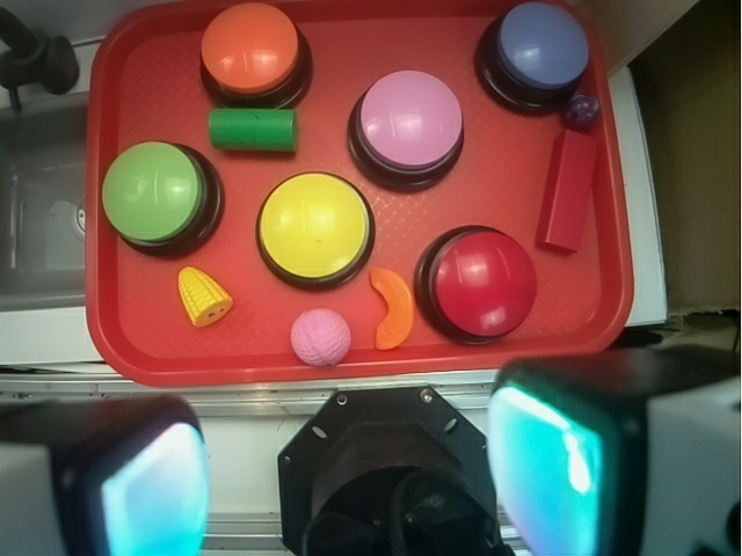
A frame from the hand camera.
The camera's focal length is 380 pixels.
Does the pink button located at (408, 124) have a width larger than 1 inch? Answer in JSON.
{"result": true}

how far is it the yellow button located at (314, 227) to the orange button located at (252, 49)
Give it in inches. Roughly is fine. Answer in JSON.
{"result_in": 5}

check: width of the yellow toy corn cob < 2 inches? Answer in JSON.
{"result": true}

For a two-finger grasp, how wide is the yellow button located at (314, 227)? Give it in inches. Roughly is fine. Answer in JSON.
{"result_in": 3}

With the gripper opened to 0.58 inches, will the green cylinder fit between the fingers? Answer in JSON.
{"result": false}

